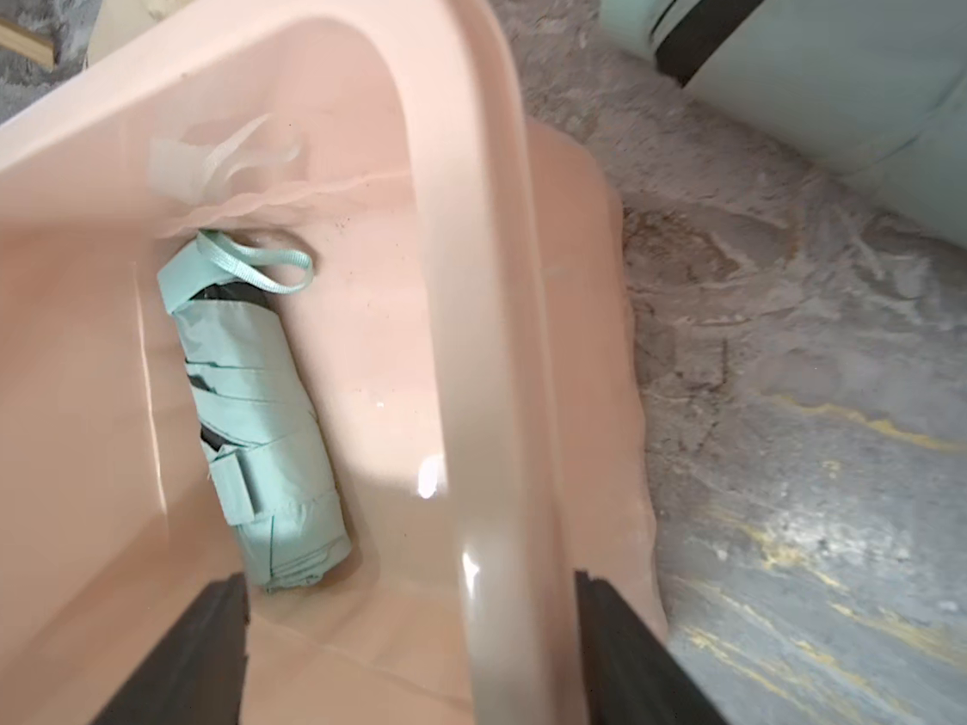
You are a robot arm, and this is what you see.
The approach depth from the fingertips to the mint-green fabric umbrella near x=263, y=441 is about 14.5 centimeters.
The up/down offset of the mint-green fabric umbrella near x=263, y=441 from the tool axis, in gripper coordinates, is 9.3 centimeters down.
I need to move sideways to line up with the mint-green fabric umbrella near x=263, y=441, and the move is 7.0 centimeters left.
